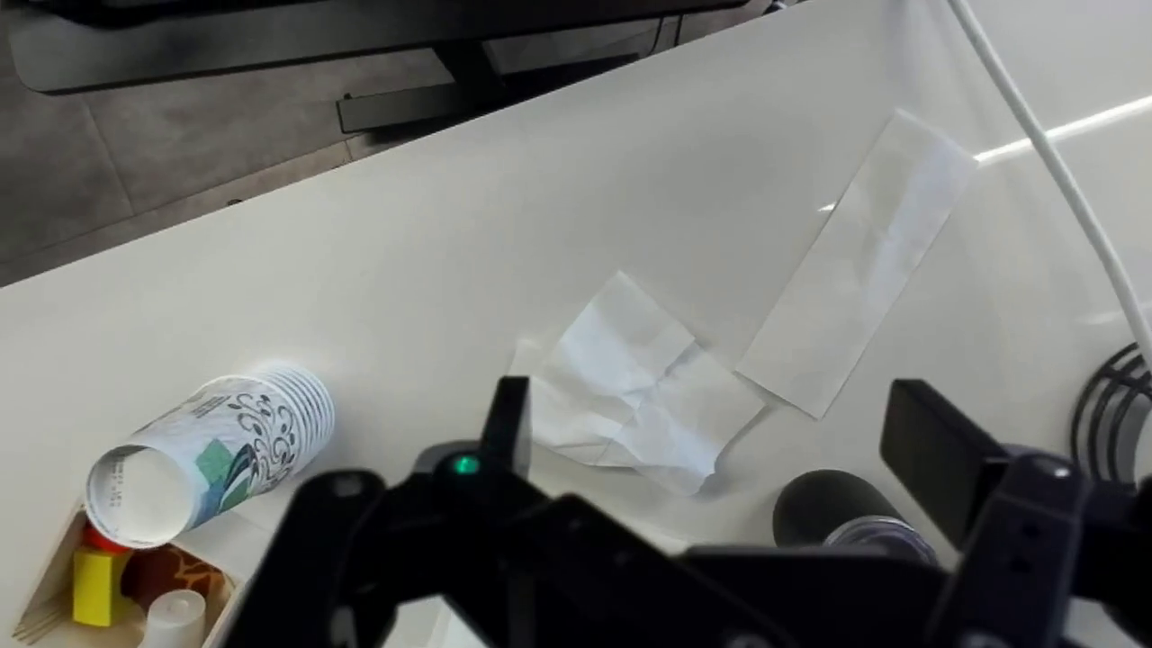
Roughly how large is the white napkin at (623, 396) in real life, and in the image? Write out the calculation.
Physical size ≈ 16.0 cm
Endpoints: (560, 339), (709, 473)
Size in pixels = √((709 − 560)² + (473 − 339)²) = 200 px
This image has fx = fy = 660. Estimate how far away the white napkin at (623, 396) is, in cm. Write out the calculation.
Distance from the camera = focal length × physical size ÷ size in pixels = 660 × 16.0 ÷ 200 = 52.8 cm
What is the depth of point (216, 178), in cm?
126.2
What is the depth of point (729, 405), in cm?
53.0
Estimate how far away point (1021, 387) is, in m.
0.535
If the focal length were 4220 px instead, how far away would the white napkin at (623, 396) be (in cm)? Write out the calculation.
Distance from the camera = focal length × physical size ÷ size in pixels = 4220 × 16.0 ÷ 200 = 337.6 cm
